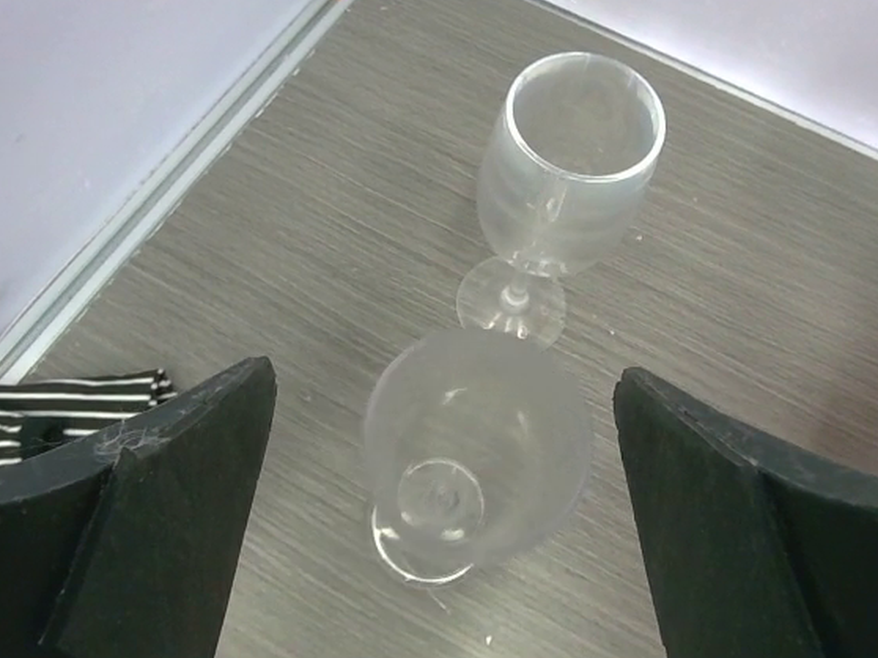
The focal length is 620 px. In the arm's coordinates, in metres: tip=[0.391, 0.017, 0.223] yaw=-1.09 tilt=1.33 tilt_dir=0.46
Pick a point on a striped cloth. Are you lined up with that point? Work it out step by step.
Striped cloth: pixel (16, 422)
Spot straight below the gripper: (411, 501)
Gap right in the image ≈ -0.205 m
Gap up in the image ≈ 0.031 m
Image right, in the arm's axes = (cos(yaw), sin(yaw)) = (cos(-1.09), sin(-1.09)) = (0.462, -0.887)
Image up, in the arm's axes = (-sin(yaw), cos(yaw)) = (0.887, 0.462)
Move = gap right × image right + gap up × image up = -0.205 × (0.462, -0.887) + 0.031 × (0.887, 0.462) = (-0.067, 0.196) m
Goal = tip + move = (0.391, 0.017) + (-0.067, 0.196) = (0.324, 0.213) m
Distance to move = √((-0.067)² + 0.196²) = 0.207 m
Lined up (within 0.02 m)? 0.207 ≥ 0.02, so no
